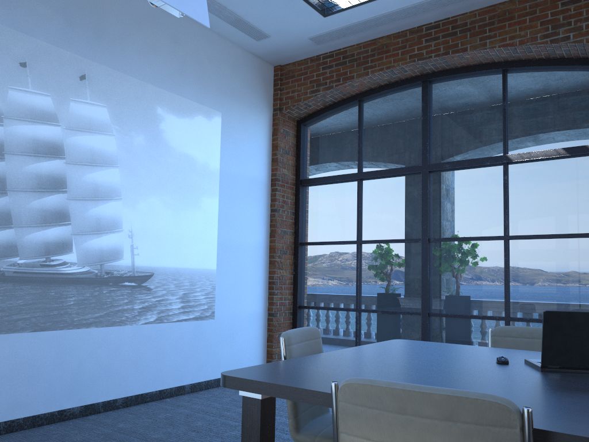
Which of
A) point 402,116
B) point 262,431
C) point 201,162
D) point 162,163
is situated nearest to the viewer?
point 262,431

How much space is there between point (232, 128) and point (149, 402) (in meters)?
3.16

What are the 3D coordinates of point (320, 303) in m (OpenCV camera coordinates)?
(0.34, 0.80, 6.56)

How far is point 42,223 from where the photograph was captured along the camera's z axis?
4.13 metres

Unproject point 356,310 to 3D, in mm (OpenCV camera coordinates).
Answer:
(753, 842, 6210)

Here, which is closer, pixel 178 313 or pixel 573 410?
pixel 573 410

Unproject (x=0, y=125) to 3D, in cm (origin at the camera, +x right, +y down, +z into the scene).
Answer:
(-224, -88, 389)

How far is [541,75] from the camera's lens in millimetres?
5218

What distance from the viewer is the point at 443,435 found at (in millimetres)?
1340

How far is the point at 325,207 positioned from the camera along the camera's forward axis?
6.64m

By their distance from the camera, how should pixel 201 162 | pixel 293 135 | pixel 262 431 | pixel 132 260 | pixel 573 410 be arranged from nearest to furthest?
pixel 573 410, pixel 262 431, pixel 132 260, pixel 201 162, pixel 293 135

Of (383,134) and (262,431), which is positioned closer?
(262,431)

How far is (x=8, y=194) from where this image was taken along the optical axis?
12.9ft

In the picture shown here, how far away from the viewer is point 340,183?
21.4 feet

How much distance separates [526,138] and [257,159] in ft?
10.0

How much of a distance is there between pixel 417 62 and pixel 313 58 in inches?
55.3

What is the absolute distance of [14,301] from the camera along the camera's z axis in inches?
155

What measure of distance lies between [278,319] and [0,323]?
333cm

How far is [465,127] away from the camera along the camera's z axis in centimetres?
564

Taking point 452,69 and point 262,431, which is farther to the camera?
point 452,69

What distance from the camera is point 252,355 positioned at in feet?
20.3

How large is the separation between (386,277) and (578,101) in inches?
106

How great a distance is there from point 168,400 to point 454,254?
3.37 metres
